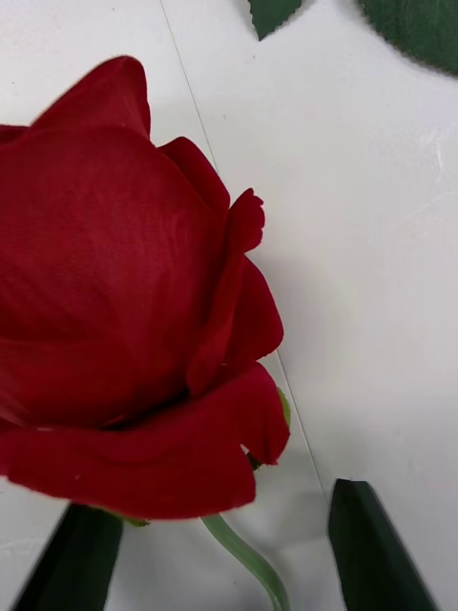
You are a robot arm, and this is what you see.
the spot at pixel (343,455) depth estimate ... 0.110 metres.
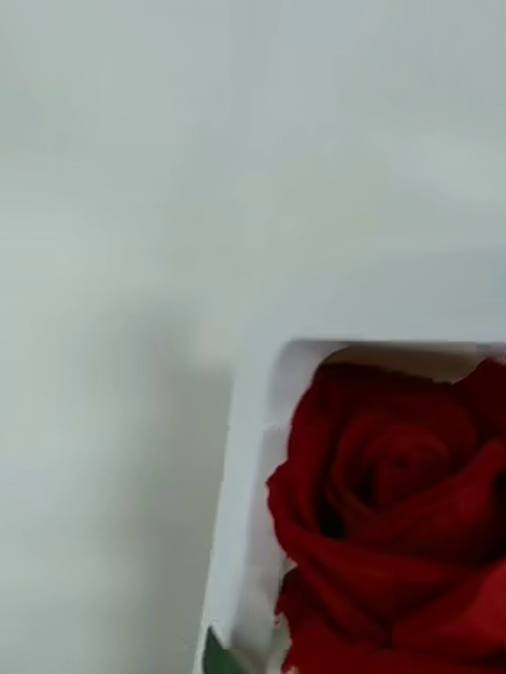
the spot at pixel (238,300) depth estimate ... 0.202 metres.
